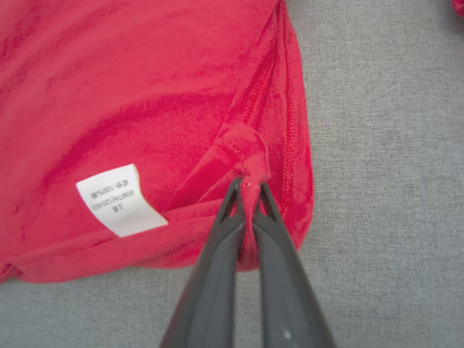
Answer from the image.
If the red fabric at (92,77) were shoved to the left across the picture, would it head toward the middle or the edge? the edge
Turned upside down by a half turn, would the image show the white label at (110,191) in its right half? yes
